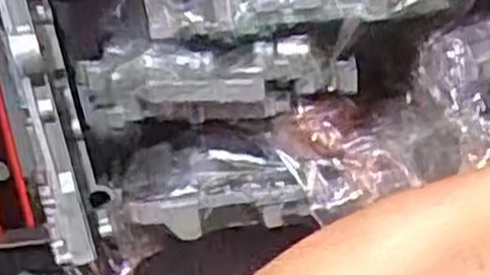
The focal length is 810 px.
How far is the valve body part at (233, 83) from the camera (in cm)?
56.2
